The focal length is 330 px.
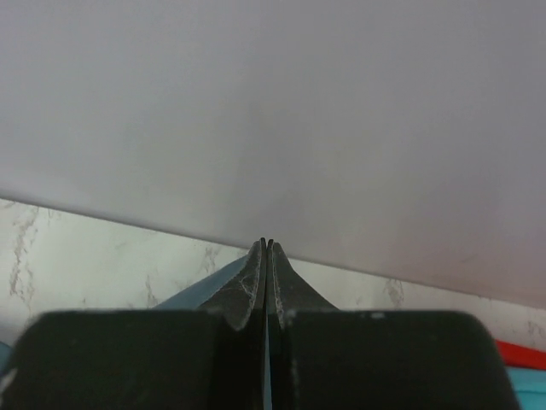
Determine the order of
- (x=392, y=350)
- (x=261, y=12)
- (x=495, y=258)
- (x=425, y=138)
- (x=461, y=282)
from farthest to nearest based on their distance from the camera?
(x=461, y=282) → (x=495, y=258) → (x=425, y=138) → (x=261, y=12) → (x=392, y=350)

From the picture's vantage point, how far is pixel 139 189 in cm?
31.7

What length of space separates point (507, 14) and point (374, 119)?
0.072 meters

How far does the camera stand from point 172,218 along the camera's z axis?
0.357 meters

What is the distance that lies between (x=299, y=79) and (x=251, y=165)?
0.286 feet

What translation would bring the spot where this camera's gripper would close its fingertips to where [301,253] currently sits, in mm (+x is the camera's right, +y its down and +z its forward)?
(35, 31, 217)

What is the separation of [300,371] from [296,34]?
6.07 inches

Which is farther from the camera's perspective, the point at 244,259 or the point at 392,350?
the point at 244,259

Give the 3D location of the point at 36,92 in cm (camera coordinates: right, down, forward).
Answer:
(-16.1, -7.7, 22.6)

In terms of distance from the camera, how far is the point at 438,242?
28.6cm

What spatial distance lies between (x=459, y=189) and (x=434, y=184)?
1.7cm

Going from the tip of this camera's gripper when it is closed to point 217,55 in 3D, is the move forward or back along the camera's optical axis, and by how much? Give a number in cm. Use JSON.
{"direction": "forward", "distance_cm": 2.3}

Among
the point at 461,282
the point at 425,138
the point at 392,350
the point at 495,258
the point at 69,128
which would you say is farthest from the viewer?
the point at 461,282

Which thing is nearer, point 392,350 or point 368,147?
point 392,350

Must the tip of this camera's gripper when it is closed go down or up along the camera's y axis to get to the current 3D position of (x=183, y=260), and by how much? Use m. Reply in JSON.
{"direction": "down", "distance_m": 0.040}

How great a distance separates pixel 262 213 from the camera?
0.308 m

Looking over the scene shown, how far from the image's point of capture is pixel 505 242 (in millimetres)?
266

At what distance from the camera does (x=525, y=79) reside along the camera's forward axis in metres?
0.148

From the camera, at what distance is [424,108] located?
173mm

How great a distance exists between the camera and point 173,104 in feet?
0.686

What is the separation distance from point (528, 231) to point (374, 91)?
0.176m

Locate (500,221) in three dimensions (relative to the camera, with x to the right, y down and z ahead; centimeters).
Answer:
(16.9, 1.2, 24.4)

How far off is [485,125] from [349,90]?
0.243ft

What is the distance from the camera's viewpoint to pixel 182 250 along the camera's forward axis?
377mm

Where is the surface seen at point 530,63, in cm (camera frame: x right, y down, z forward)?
(11.2, -6.1, 14.3)

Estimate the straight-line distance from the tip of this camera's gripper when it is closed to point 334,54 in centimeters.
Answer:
9.8

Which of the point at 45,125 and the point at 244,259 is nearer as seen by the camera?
the point at 45,125
